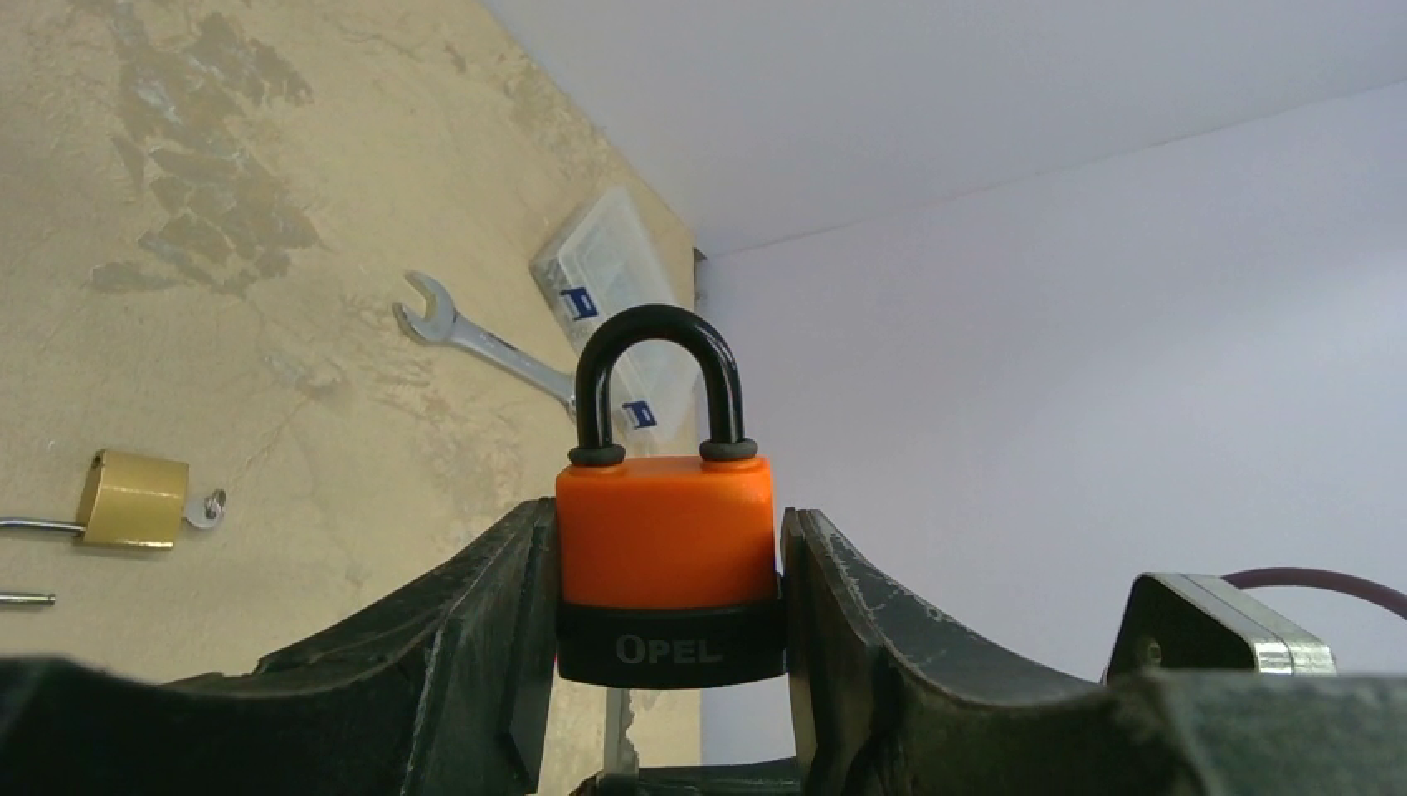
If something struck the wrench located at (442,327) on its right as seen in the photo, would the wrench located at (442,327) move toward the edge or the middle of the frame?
the edge
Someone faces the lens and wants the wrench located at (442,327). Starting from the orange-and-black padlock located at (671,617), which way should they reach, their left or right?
right
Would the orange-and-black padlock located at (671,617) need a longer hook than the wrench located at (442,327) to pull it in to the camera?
no
